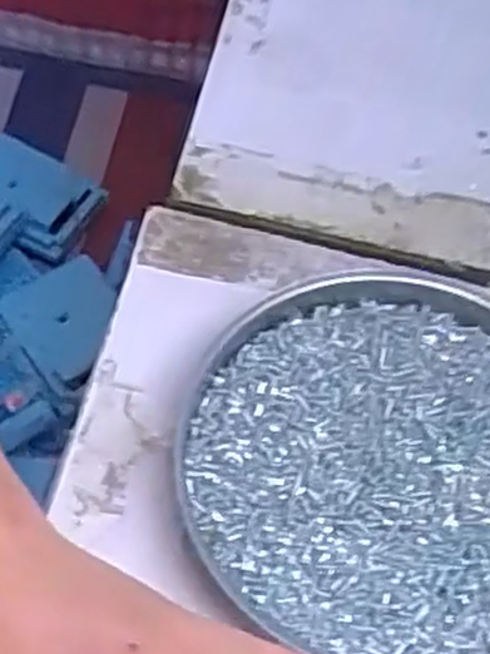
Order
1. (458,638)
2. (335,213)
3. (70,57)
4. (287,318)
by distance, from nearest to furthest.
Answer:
(458,638)
(287,318)
(335,213)
(70,57)

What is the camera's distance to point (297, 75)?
0.403m

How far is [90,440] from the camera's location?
31.6 centimetres

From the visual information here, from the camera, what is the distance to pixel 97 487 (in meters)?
0.306

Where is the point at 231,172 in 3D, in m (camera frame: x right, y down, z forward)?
(-0.006, -0.057, 0.376)

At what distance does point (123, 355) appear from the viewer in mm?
333

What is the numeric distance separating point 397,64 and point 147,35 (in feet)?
2.889

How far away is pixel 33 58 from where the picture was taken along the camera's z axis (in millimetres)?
1283

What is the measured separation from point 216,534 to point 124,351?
7.9 cm

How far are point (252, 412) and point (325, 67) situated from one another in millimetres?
161

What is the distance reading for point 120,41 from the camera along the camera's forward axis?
4.068 feet

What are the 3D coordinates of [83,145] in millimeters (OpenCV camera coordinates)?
(-225, -245, 1369)

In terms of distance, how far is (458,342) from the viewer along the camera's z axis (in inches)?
13.15

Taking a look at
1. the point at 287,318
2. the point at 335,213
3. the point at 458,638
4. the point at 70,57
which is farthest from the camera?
the point at 70,57

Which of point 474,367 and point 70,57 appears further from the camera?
point 70,57

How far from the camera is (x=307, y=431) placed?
315 millimetres

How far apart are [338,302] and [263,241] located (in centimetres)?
4.5

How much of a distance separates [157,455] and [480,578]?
4.36 inches

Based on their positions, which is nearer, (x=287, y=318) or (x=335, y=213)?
(x=287, y=318)

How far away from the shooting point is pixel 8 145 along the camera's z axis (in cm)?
116.0

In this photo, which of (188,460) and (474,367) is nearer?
(188,460)

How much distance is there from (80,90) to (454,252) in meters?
1.026

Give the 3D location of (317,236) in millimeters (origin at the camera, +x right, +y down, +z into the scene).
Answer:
(26, -32, 368)
